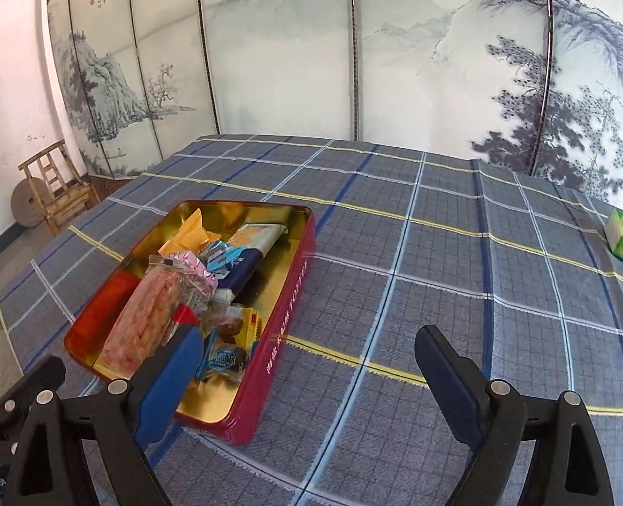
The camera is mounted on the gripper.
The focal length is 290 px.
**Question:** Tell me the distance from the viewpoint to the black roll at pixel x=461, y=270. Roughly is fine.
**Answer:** I can't find the black roll in this picture.

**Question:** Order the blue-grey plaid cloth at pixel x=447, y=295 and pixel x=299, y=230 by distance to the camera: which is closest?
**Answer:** The blue-grey plaid cloth at pixel x=447, y=295 is closer.

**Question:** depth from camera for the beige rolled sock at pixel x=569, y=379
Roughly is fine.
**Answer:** I can't spot any beige rolled sock.

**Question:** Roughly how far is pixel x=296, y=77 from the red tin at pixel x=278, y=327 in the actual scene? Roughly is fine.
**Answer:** Looks like 30 inches.

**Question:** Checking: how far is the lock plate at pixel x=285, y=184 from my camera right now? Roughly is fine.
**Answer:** No lock plate in view, so I can't say.

